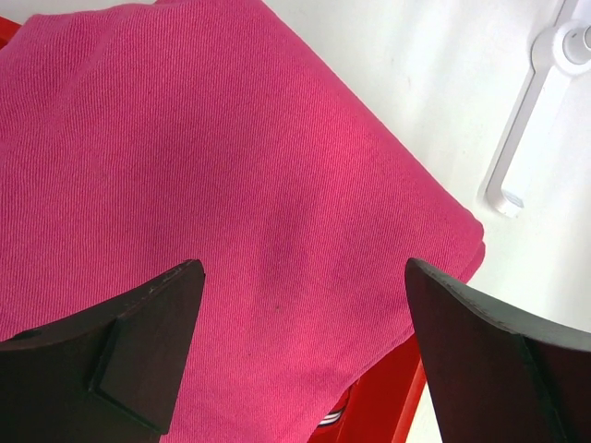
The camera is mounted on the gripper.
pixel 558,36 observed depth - 36.1 centimeters.
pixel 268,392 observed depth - 23.6 centimeters.
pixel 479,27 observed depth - 37.5 centimeters.
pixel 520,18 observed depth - 38.2 centimeters.
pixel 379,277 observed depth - 22.8 centimeters.
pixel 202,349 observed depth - 22.3 centimeters.
